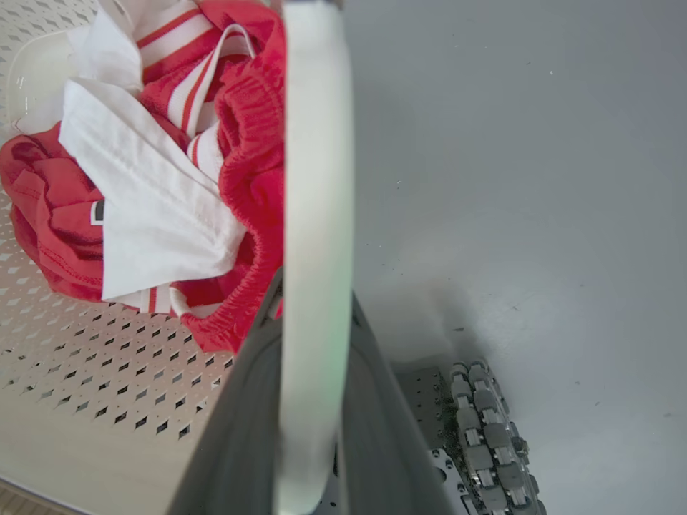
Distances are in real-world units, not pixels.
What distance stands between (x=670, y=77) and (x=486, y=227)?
0.229 meters

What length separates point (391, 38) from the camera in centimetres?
40.3

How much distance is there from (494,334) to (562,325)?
88 millimetres

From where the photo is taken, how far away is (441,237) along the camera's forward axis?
1.597 feet

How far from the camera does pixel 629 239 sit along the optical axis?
452 millimetres

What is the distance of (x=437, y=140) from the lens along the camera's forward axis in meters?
0.435

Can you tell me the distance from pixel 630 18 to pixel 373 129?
0.888ft

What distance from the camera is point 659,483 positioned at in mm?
556

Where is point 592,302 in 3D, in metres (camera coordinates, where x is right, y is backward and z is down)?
(0.328, -0.499, 0.060)

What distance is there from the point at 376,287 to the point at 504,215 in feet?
0.627

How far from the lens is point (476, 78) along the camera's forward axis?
0.401m

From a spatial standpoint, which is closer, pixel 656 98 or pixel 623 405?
pixel 656 98

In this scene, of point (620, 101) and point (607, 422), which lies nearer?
point (620, 101)

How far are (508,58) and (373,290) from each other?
321mm

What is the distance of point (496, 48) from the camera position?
1.272ft

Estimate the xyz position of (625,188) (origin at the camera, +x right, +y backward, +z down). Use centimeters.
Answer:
(31.7, -42.7, -7.8)

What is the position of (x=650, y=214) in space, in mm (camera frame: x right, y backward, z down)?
(352, -434, -49)

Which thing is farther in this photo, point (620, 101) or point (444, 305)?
point (444, 305)

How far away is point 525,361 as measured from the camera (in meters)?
0.556

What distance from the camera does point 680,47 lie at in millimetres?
363

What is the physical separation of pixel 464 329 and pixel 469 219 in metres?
0.173
